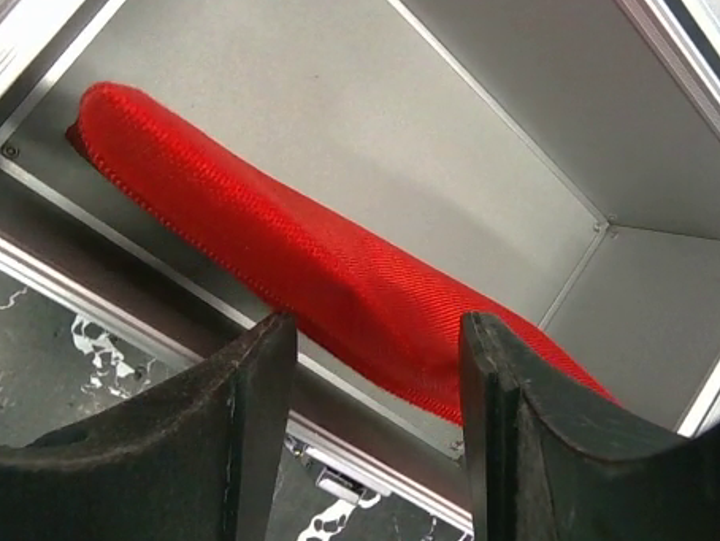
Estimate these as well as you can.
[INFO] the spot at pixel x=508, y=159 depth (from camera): 0.296 meters
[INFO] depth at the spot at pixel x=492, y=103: 0.285 meters
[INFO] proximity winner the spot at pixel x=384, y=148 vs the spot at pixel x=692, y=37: the spot at pixel x=692, y=37
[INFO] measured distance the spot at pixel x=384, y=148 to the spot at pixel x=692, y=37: 0.130 meters
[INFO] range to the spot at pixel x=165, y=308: 0.180 meters
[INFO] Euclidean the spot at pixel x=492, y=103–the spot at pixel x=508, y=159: 0.028 meters
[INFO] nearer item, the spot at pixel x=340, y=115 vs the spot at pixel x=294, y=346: the spot at pixel x=294, y=346
